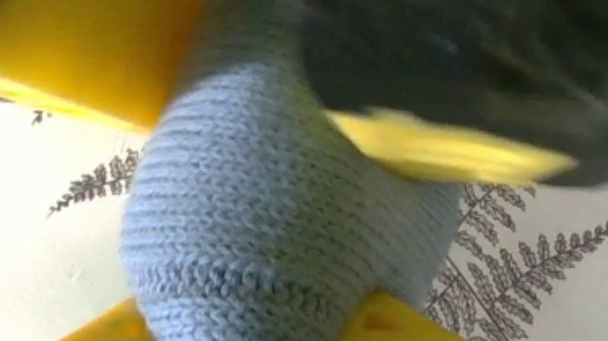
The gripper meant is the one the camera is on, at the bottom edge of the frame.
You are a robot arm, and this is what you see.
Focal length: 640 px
Q1. you're the gripper. is the sock less than 1 centimetre from your fingertips? Return a boolean.
A1. False

